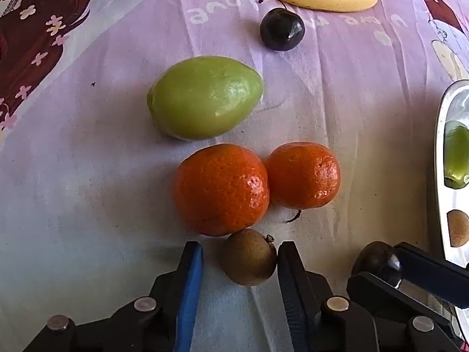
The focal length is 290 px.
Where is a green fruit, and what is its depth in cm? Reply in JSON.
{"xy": [203, 95], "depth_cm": 11.8}
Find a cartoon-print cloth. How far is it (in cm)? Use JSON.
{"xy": [16, 165], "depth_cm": 11.6}
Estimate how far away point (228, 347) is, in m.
0.116
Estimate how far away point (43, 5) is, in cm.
14.4
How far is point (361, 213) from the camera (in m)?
0.152
